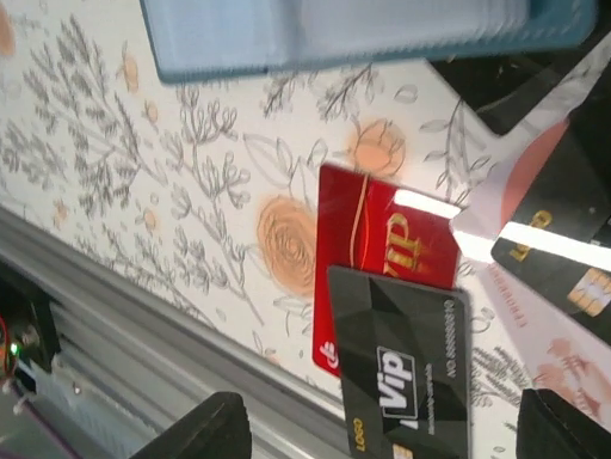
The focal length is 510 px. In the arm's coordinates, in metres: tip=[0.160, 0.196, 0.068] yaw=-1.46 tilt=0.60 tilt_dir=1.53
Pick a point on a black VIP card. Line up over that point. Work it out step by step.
Black VIP card: at (400, 318)
Spot straight below the gripper: (515, 291)
Offset right in the picture ≈ -0.038 m
Offset up in the picture ≈ -0.020 m
Picture right, in the arm's axes = (cos(yaw), sin(yaw)) = (cos(-1.46), sin(-1.46)) = (0.111, -0.994)
Picture up, in the arm's axes = (-sin(yaw), cos(yaw)) = (0.994, 0.111)
Move = offset right · picture right + offset up · picture up = -0.038 · (0.111, -0.994) + (-0.020) · (0.994, 0.111) = (-0.024, 0.036) m
New position = tip + move = (0.160, 0.196) + (-0.024, 0.036) = (0.136, 0.232) m
Length of the move = √((-0.024)² + 0.036²) = 0.043 m
Lined up already (within 0.02 m)? 0.043 ≥ 0.02, so no
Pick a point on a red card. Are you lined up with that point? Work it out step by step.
Red card: at (382, 224)
Spot straight below the gripper: (515, 291)
Offset right in the picture ≈ -0.045 m
Offset up in the picture ≈ 0.011 m
Picture right, in the arm's axes = (cos(yaw), sin(yaw)) = (cos(-1.46), sin(-1.46)) = (0.111, -0.994)
Picture up, in the arm's axes = (-sin(yaw), cos(yaw)) = (0.994, 0.111)
Move = offset right · picture right + offset up · picture up = -0.045 · (0.111, -0.994) + 0.011 · (0.994, 0.111) = (0.006, 0.046) m
New position = tip + move = (0.160, 0.196) + (0.006, 0.046) = (0.166, 0.242) m
Length of the move = √(0.006² + 0.046²) = 0.046 m
Lined up (within 0.02 m)? 0.046 ≥ 0.02, so no
